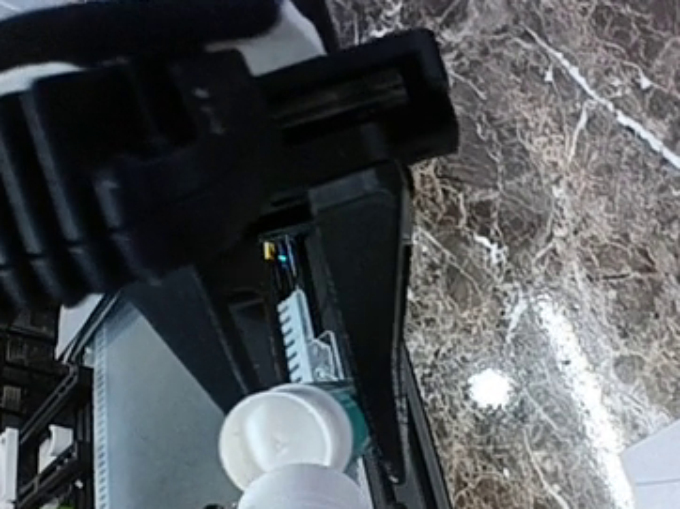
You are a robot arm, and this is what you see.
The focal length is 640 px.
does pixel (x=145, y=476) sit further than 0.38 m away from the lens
yes
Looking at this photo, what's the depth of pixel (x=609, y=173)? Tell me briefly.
The depth is 0.337 m.
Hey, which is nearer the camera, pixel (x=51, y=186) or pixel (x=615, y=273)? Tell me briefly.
The nearer one is pixel (x=51, y=186).
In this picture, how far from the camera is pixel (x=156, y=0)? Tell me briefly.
It's about 0.069 m away.
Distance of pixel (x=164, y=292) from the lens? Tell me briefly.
Pixel (x=164, y=292) sits about 0.143 m away.
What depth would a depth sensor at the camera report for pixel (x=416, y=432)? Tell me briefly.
It's about 0.390 m away.
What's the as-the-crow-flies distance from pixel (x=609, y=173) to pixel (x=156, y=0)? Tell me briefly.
Straight line: 0.318 m.
